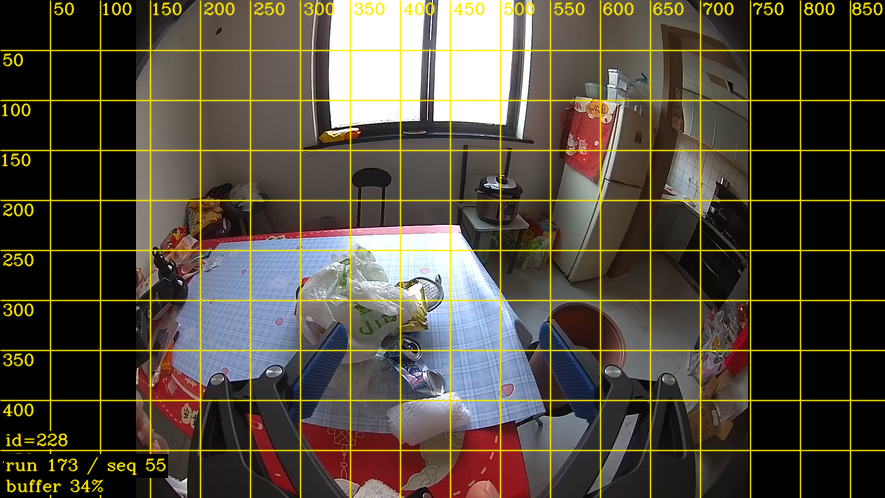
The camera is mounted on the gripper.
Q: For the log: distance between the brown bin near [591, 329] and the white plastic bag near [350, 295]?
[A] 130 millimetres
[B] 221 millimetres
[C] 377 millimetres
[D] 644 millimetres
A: [D]
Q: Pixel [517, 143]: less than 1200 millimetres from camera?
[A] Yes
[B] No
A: [B]
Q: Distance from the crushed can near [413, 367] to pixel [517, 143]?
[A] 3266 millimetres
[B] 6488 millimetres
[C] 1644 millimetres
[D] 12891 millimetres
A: [C]
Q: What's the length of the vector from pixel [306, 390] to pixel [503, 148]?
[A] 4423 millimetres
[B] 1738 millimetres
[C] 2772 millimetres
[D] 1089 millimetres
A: [B]
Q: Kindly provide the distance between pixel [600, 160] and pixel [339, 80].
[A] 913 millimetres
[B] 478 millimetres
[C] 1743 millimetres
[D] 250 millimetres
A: [C]
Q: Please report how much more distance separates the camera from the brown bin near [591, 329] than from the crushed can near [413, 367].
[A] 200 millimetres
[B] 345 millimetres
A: [A]
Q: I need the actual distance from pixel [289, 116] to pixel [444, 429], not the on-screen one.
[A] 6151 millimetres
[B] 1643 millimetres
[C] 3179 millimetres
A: [B]
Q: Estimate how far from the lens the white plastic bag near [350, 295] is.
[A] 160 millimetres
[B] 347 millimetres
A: [B]
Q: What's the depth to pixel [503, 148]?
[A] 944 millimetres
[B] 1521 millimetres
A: [B]
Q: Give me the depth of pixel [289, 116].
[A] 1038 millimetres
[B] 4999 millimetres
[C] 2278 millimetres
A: [A]
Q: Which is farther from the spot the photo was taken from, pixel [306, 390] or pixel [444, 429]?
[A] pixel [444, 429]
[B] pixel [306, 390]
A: [A]
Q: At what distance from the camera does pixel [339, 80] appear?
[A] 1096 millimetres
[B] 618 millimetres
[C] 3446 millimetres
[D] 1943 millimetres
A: [A]
